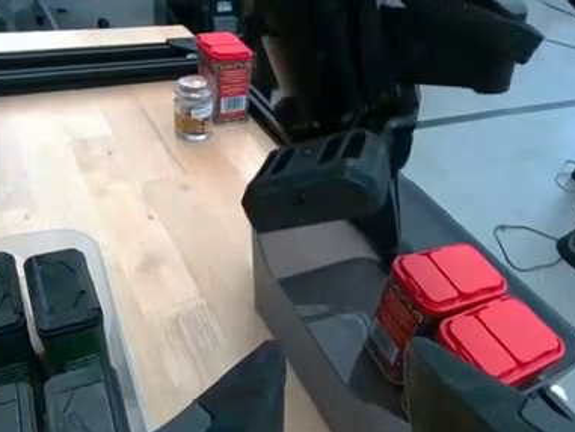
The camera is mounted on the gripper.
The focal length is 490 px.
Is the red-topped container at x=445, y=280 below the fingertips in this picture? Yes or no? No.
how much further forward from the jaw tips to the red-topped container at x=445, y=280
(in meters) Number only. 0.182
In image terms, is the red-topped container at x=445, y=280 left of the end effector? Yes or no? No.
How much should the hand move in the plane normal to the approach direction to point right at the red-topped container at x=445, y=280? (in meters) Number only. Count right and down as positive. (0.082, 0.053)
